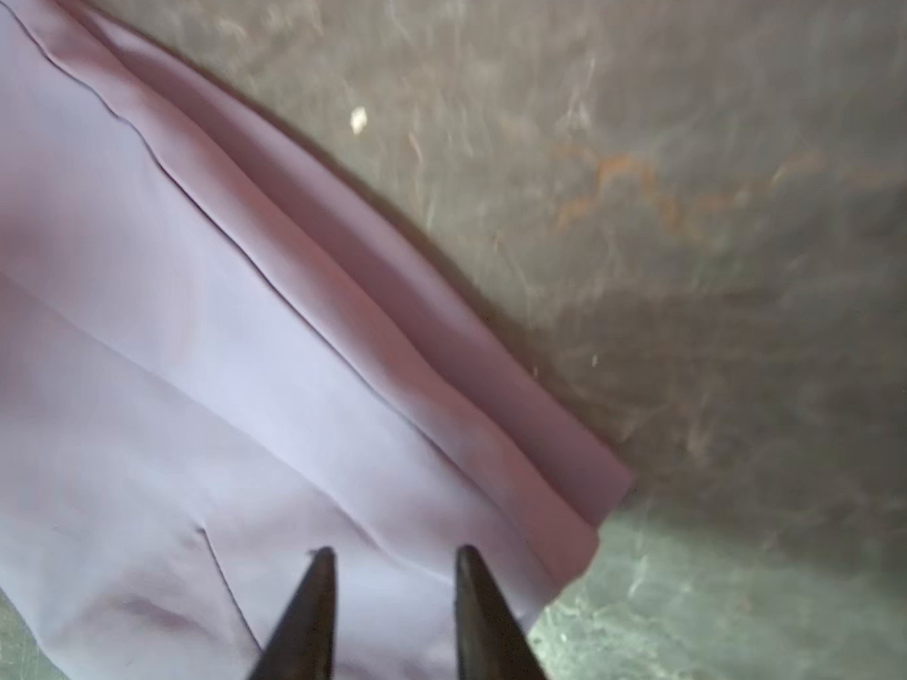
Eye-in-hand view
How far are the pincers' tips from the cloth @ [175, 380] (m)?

0.114 m, roughly.

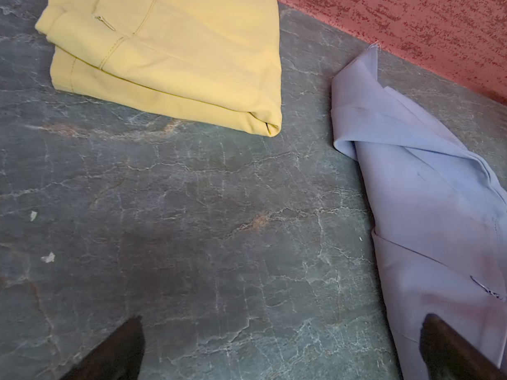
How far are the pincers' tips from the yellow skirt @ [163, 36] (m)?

0.268 m, roughly.

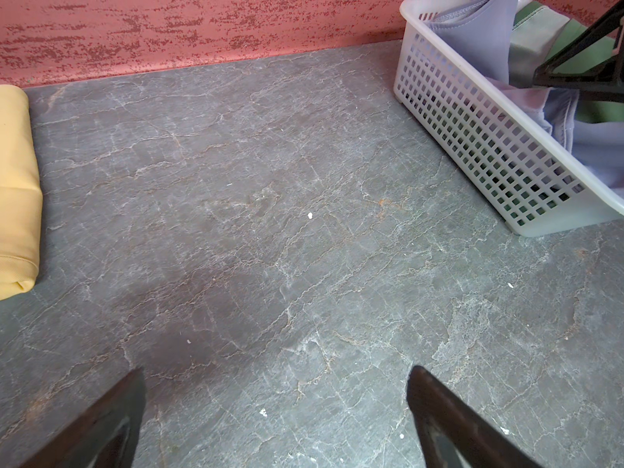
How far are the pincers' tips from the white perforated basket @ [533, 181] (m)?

0.340 m, roughly.

